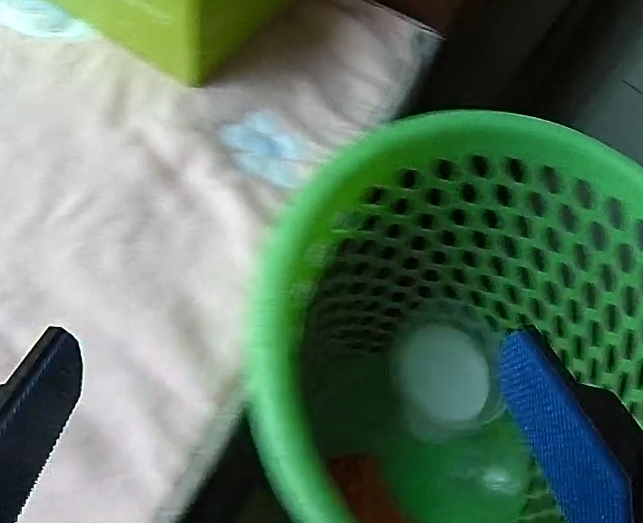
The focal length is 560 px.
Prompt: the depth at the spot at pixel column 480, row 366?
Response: 403 millimeters.

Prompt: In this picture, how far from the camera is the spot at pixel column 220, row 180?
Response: 269 millimeters.

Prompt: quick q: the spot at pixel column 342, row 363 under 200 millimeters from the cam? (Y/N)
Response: N.

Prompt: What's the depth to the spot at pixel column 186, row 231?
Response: 252 millimeters.

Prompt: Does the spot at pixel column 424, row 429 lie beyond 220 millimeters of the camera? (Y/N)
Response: Y.

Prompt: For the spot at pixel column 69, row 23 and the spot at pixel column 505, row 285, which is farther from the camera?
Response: The spot at pixel column 505, row 285.

